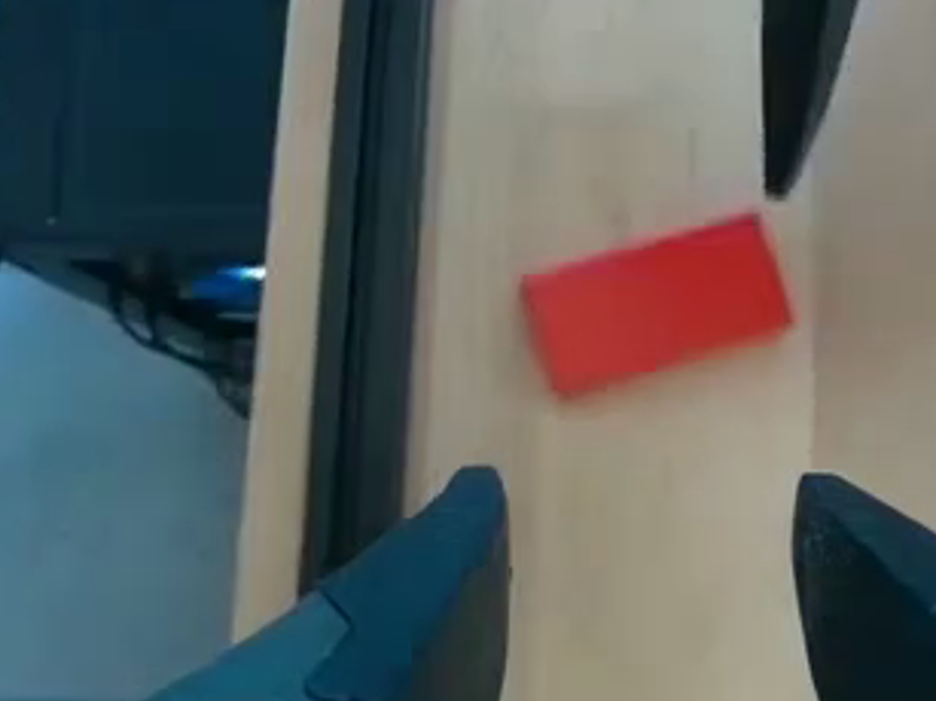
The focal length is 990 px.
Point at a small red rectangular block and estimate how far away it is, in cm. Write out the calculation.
Position in the image: (669, 300)
Endpoints: (533, 341), (776, 268)
Size in pixels = √((776 - 533)² + (341 - 268)²) = 254 px
Physical size ≈ 6.1 cm
Depth = focal length · physical size / size in pixels = 990 · 6.1 / 254 = 23.8 cm
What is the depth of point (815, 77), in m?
0.18
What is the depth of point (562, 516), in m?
0.24
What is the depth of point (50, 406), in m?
1.05
